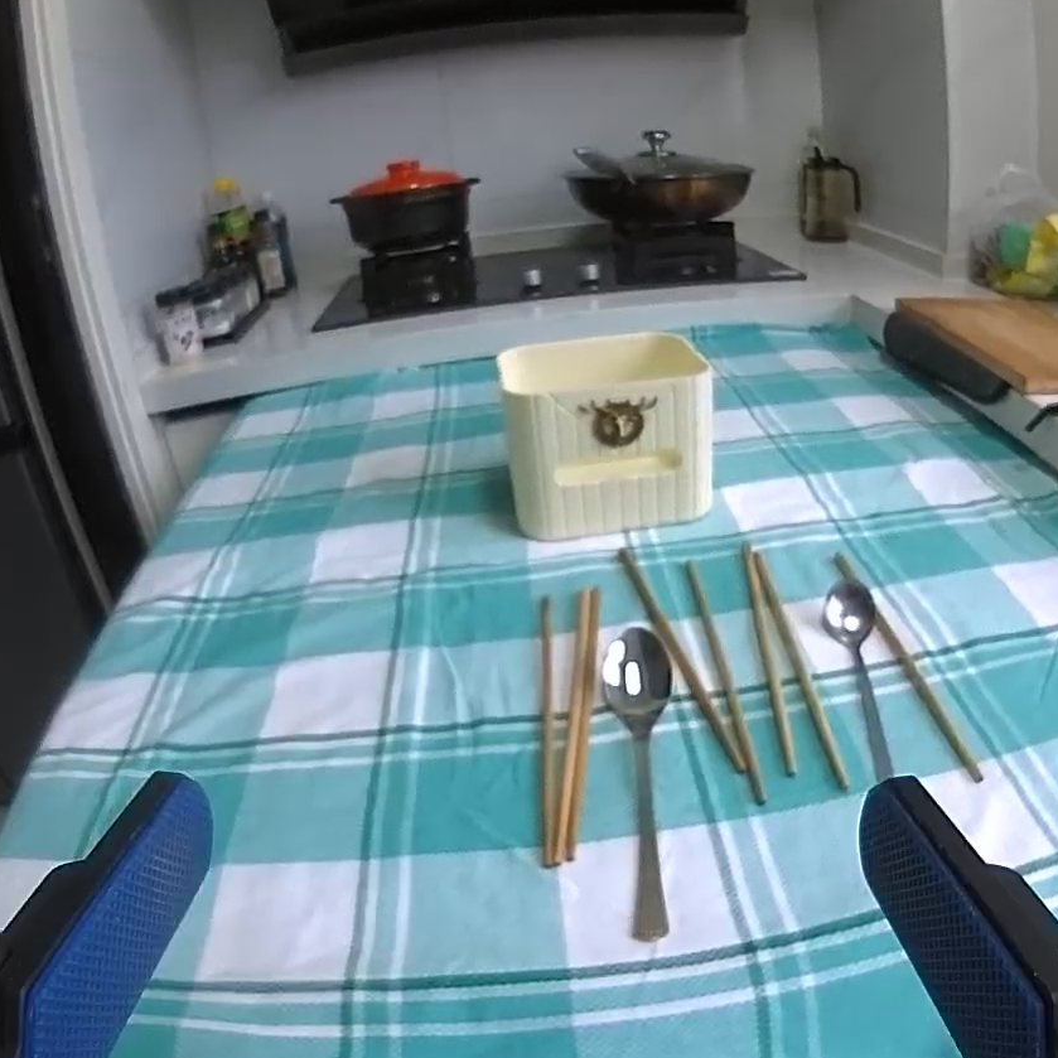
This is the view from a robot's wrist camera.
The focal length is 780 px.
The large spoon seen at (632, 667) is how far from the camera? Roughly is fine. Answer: 0.47 meters
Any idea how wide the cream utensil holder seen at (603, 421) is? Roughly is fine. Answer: 0.16 meters
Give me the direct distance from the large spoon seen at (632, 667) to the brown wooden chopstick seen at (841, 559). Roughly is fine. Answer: 0.20 meters
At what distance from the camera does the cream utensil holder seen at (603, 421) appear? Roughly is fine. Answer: 0.56 meters
